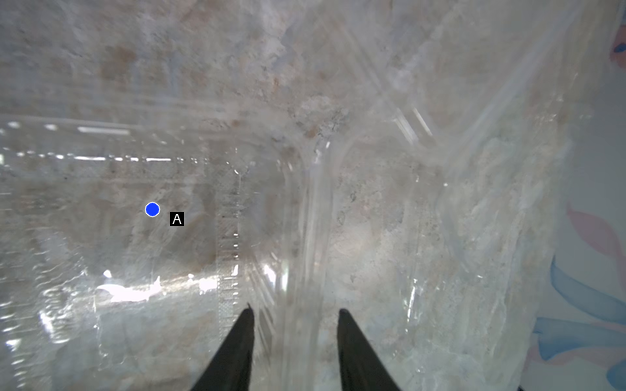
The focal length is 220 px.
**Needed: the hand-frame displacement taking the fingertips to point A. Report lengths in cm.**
7.3 cm to the left, 3.4 cm up, 3.0 cm forward

